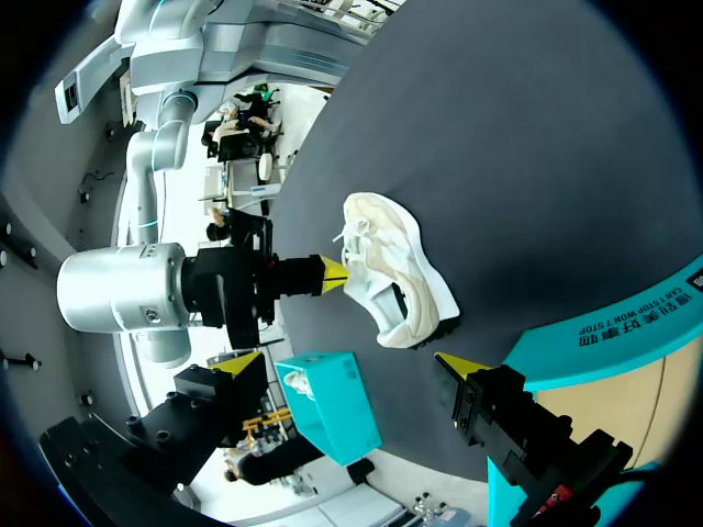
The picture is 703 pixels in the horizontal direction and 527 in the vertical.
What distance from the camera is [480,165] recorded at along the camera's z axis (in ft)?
0.83

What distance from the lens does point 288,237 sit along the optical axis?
0.86 meters

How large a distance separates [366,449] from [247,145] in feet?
11.99

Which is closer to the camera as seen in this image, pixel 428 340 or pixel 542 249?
pixel 542 249

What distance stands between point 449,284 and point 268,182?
3625 millimetres

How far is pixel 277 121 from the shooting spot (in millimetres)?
3174

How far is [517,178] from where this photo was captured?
0.21 metres

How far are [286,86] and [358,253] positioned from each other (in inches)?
159.53

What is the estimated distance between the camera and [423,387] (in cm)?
38.5

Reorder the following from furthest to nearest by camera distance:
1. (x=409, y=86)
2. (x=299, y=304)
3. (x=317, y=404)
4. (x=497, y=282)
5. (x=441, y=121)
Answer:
(x=299, y=304) > (x=317, y=404) > (x=409, y=86) > (x=441, y=121) > (x=497, y=282)

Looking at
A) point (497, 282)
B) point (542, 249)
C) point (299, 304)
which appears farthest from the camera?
point (299, 304)

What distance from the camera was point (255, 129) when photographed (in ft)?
10.13

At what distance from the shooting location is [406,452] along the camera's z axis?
0.43 metres

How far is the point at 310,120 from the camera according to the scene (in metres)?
2.26

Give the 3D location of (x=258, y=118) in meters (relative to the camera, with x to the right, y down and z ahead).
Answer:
(-1.471, -2.450, 2.973)

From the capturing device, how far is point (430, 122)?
300mm

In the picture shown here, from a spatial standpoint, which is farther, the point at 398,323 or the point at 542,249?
the point at 398,323

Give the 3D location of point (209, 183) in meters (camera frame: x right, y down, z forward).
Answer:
(-2.423, -1.474, 3.293)

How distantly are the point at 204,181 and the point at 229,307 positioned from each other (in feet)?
13.80

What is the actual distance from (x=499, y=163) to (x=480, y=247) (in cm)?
11.7

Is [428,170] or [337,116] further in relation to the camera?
[337,116]

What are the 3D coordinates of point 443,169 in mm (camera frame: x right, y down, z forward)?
(139, -148, 303)

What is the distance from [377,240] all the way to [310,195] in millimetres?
417
